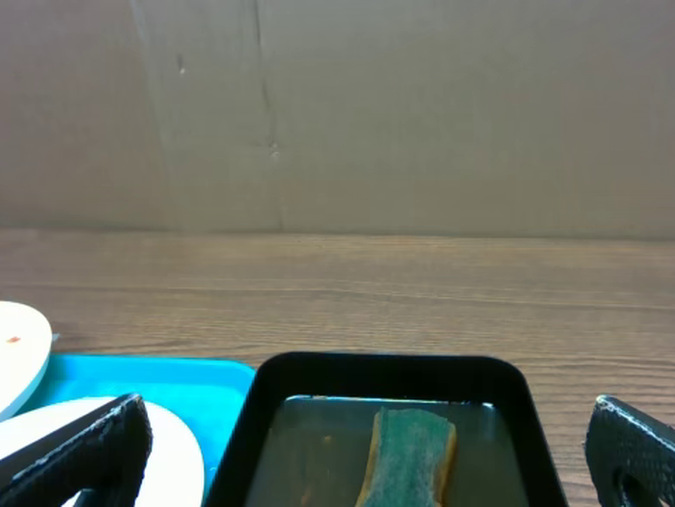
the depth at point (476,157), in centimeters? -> 56.7 centimeters.
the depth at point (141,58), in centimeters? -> 57.2 centimeters.
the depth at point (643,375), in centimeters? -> 35.8 centimeters.
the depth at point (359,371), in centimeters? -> 34.2 centimeters.
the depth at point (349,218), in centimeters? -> 63.4 centimeters.
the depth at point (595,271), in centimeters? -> 51.5 centimeters.
